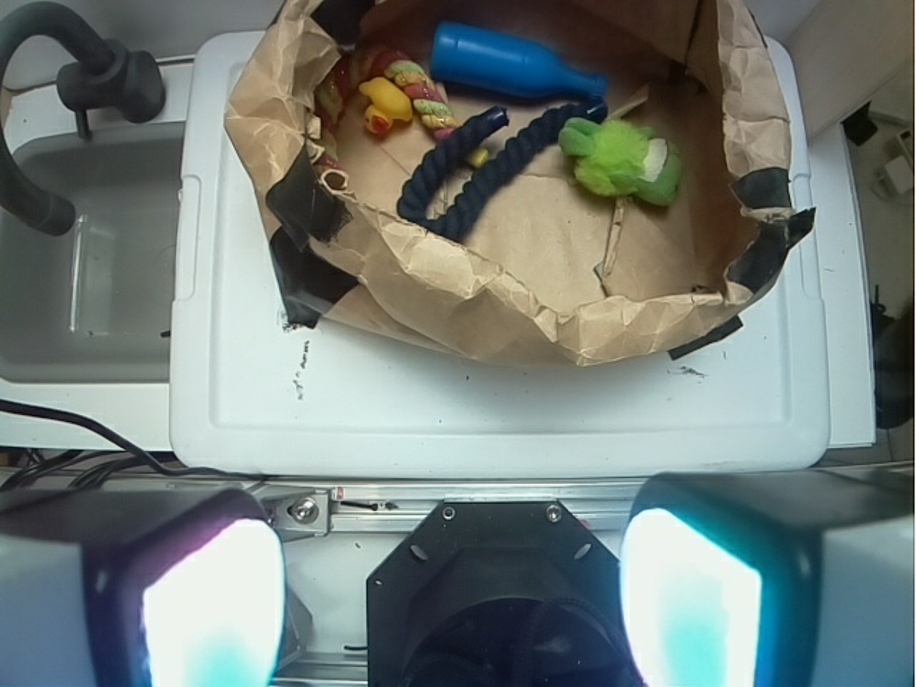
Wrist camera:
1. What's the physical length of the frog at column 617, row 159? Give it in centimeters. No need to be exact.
7 centimeters
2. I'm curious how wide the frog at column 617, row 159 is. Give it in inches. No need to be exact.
2 inches
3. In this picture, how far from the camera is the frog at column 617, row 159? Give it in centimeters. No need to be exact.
27 centimeters
